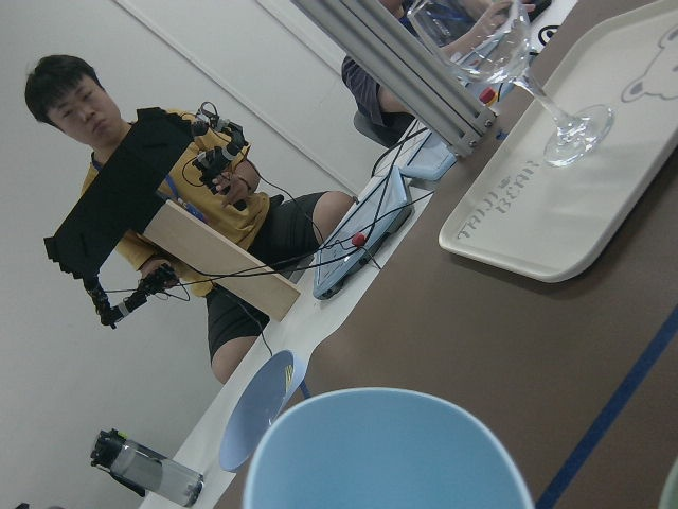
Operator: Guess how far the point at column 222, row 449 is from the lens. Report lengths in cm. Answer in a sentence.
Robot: The point at column 222, row 449 sits 76.9 cm from the camera.
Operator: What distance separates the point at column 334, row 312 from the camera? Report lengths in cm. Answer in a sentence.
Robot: From where the picture was taken, the point at column 334, row 312 is about 98.5 cm away.
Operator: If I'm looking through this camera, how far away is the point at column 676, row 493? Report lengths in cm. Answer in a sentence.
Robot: The point at column 676, row 493 is at a depth of 17.6 cm.
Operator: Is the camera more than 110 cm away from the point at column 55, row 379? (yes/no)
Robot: yes
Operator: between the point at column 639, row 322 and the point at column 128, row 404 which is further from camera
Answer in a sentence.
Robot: For the point at column 639, row 322 versus the point at column 128, row 404, the deeper object is the point at column 128, row 404.
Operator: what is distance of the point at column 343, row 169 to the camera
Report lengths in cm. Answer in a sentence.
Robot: The point at column 343, row 169 sits 253.3 cm from the camera.
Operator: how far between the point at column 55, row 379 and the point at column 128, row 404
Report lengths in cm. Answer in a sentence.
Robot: The vector from the point at column 55, row 379 to the point at column 128, row 404 has a length of 34.8 cm.
